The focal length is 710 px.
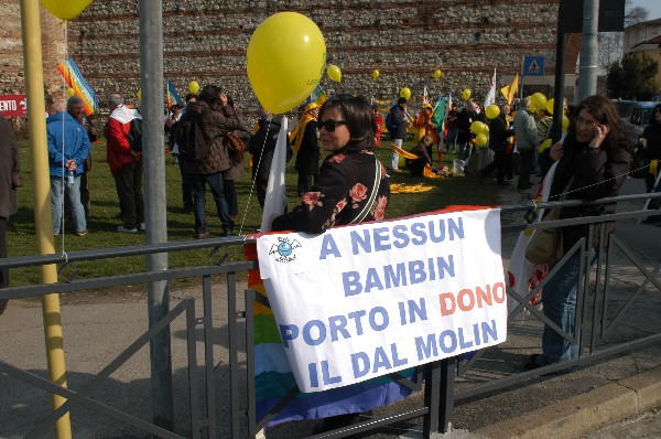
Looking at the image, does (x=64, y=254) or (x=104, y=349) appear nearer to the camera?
(x=64, y=254)

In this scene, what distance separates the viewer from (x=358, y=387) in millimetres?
3482

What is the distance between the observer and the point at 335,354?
321cm

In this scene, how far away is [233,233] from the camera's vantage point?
9.27 meters

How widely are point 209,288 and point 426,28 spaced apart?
24121 millimetres

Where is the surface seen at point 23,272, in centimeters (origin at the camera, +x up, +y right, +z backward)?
(-54, -309, -712)

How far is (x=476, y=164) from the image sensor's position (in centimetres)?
1816

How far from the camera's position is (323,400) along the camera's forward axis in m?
3.41

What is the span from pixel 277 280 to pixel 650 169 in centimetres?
849

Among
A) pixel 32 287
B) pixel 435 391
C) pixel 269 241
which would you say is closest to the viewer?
pixel 32 287

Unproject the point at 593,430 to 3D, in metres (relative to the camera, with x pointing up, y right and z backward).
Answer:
(-1.22, 1.52, -4.09)

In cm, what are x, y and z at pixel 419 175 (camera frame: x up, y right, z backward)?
(94, 192, -1530)

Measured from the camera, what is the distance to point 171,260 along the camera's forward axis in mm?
7496

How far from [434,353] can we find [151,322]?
4.56ft

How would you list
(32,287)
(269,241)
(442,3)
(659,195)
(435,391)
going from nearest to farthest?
(32,287)
(269,241)
(435,391)
(659,195)
(442,3)

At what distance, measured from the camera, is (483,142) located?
15148mm

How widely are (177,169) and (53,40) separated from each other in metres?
14.3

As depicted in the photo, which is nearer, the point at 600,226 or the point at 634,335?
the point at 600,226

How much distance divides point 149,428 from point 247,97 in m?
25.9

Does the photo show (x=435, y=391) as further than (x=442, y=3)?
No

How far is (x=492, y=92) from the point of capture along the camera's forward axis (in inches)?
766

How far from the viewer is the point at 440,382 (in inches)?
146

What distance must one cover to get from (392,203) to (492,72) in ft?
50.6
